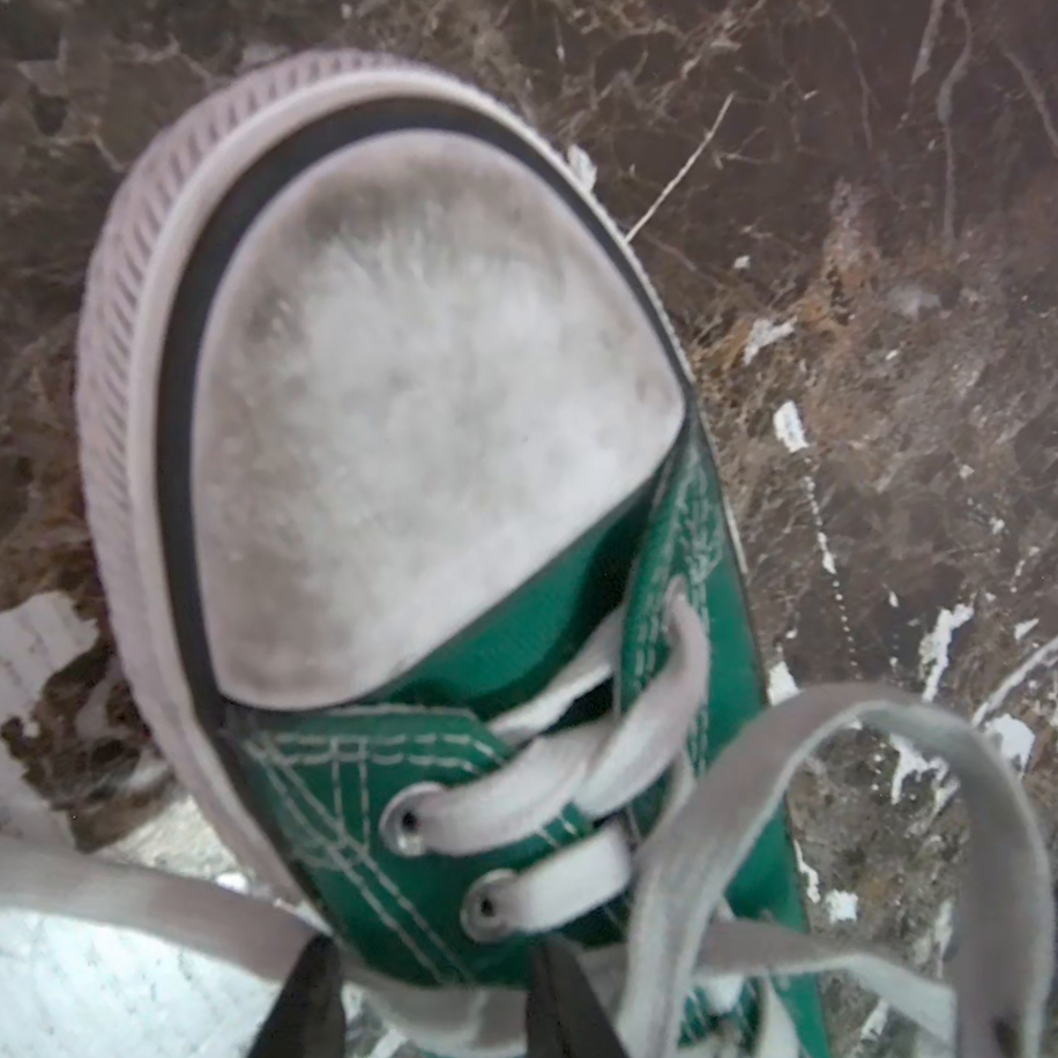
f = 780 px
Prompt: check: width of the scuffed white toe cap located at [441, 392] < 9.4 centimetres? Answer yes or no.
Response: Yes.

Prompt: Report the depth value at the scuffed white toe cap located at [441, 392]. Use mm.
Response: Maybe 81 millimetres.

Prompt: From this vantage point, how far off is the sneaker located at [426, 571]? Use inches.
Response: It's about 3.3 inches away.

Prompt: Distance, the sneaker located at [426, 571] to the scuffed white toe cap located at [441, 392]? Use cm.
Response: Roughly 1.8 centimetres in a straight line.

